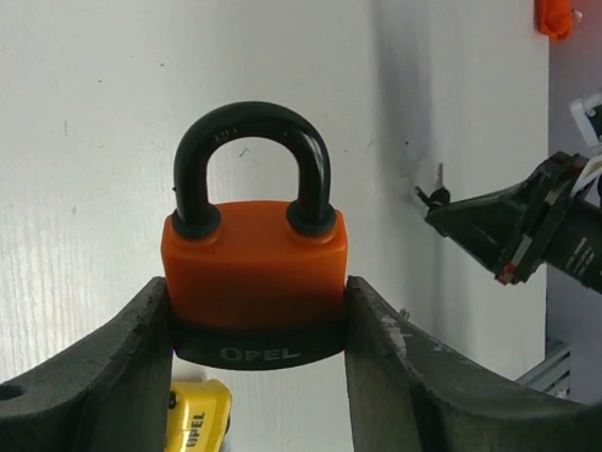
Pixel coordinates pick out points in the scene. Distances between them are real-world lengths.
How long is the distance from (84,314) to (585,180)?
347mm

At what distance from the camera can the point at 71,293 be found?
0.937 ft

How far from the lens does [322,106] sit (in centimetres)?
41.2

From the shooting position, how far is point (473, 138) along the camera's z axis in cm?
57.5

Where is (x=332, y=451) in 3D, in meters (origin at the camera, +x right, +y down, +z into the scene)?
(0.026, 0.190, 0.448)

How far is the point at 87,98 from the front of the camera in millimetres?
283

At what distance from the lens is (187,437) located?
1.040 ft

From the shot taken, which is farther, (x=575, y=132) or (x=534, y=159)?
(x=575, y=132)

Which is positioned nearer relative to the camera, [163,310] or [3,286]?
[163,310]

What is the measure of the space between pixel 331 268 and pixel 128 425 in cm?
5.6

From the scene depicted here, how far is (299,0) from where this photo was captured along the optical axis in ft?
1.270

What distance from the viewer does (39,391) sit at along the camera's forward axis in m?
0.072

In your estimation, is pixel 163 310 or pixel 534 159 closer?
pixel 163 310

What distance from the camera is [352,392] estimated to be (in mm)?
123

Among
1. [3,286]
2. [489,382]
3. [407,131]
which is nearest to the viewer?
[489,382]

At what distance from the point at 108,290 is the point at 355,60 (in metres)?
0.270

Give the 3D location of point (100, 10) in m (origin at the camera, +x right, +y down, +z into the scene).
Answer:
(-0.112, -0.120, 0.285)

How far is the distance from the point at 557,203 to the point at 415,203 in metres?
0.145

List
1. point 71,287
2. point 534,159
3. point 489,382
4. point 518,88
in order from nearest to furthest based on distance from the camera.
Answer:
point 489,382 → point 71,287 → point 518,88 → point 534,159

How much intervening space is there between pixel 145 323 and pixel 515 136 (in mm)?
625

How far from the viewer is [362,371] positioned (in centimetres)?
11.1

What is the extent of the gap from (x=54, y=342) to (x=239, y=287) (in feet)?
0.679

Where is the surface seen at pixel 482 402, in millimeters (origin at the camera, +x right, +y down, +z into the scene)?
(23, 22, 68)
